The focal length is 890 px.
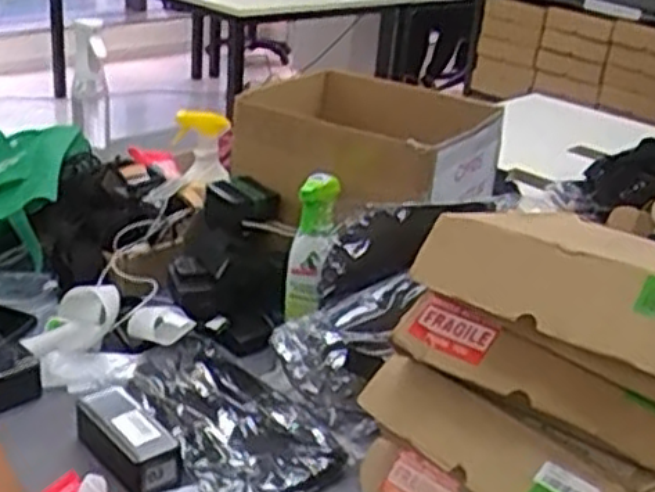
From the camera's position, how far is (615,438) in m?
0.665

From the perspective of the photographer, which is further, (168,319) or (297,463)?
(168,319)

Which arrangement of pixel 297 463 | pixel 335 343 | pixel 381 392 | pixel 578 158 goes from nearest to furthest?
pixel 381 392 < pixel 297 463 < pixel 335 343 < pixel 578 158

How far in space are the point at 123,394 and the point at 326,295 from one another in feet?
0.862

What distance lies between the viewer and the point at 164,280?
113.2cm

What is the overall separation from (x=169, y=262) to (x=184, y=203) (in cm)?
17.0

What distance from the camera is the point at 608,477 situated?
679 mm

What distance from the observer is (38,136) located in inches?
53.13

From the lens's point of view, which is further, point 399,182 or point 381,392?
point 399,182

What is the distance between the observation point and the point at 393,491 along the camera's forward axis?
83.7cm

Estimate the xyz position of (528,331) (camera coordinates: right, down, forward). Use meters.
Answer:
(0.159, 0.068, 0.709)

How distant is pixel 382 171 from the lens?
1.082 meters

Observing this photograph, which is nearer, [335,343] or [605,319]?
[605,319]

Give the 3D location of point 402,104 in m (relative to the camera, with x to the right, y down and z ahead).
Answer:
(0.108, -0.205, 1.293)

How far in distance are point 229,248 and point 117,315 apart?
6.24 inches

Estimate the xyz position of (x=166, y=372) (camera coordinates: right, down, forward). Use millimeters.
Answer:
(-185, 145, 1018)

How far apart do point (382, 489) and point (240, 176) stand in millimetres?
495

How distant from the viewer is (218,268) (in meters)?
1.103

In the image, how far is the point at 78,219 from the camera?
123.8 cm

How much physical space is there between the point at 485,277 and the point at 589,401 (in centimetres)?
12.6

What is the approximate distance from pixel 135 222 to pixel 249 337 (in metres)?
0.238

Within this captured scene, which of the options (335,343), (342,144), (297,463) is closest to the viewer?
(297,463)

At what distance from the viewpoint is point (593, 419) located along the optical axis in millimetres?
677
